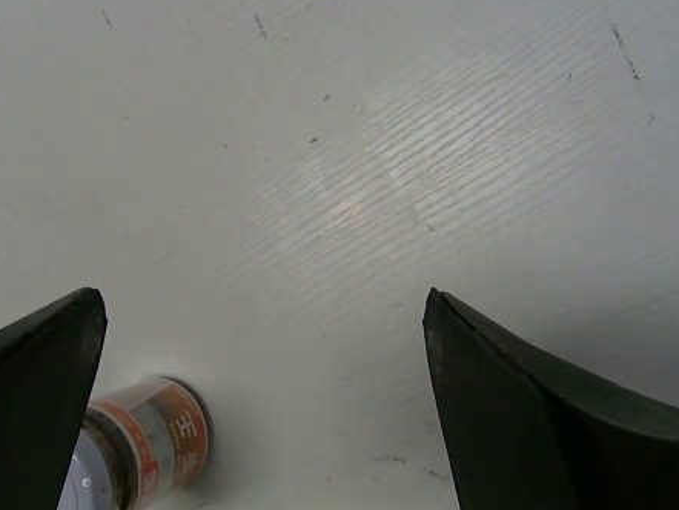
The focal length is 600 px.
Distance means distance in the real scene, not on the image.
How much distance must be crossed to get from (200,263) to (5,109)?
179 mm

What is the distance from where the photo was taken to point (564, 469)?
78 millimetres

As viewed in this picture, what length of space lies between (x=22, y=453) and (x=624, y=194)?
0.244 m

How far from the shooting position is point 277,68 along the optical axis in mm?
310

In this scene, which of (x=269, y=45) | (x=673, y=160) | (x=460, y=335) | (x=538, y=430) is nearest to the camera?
(x=538, y=430)

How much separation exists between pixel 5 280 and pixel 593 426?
0.394 meters

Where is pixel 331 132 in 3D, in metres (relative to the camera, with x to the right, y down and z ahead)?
(-0.005, -0.061, 0.302)

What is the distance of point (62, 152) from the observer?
0.359m

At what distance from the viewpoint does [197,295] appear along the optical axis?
1.085 ft

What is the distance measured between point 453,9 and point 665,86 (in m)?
0.096

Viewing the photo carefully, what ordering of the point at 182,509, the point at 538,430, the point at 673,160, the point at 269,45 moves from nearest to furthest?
1. the point at 538,430
2. the point at 673,160
3. the point at 269,45
4. the point at 182,509

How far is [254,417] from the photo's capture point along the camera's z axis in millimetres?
322

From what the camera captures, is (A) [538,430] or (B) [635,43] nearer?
(A) [538,430]

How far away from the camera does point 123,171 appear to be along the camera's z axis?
1.130 ft

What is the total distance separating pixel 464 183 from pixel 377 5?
0.098 meters

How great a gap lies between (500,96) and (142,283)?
0.217 m

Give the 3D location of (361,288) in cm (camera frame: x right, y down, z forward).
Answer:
(1.1, 1.6, 30.0)

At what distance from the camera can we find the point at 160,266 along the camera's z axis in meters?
0.338

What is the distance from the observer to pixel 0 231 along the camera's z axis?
0.379 meters

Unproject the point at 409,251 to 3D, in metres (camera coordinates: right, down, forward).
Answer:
(0.033, -0.002, 0.292)

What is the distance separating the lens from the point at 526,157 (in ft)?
0.896

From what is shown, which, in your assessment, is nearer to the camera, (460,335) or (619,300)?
(460,335)
